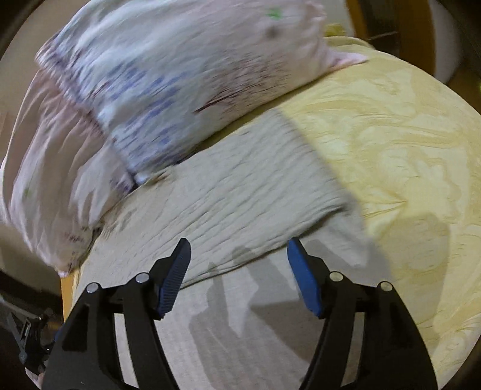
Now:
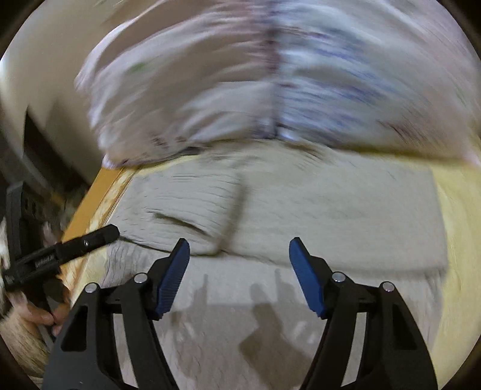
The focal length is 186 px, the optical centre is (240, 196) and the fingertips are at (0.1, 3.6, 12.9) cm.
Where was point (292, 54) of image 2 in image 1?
[101, 115]
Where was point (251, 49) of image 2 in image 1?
[80, 129]
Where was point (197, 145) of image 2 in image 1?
[97, 226]
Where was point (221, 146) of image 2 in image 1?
[109, 216]
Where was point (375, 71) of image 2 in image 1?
[159, 73]
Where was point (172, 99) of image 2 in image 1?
[61, 201]
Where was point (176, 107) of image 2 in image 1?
[66, 206]
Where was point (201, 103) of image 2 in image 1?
[76, 194]
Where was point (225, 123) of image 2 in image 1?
[98, 199]
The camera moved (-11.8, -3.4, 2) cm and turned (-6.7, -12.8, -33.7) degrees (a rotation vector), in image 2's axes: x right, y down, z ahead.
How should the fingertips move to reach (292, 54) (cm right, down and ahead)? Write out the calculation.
In image 1: (101, 115)
Lens distortion: too large to triangulate
Depth ≈ 18.0 cm
Right of the camera ≈ 6.8 cm
Down from the camera ≈ -18.4 cm
Offset = (right, down, depth) − fingertips = (6.8, -18.4, 18.0) − (0.1, 3.6, 12.9) = (6.7, -22.0, 5.1) cm
Between the fingers? no
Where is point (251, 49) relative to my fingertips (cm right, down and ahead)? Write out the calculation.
In image 1: (80, 129)
Lens distortion: too large to triangulate
Depth ≈ 19.9 cm
Right of the camera ≈ 1.6 cm
Down from the camera ≈ -20.7 cm
Offset = (right, down, depth) − fingertips = (1.6, -20.7, 19.9) − (0.1, 3.6, 12.9) = (1.5, -24.3, 7.0) cm
Between the fingers? no
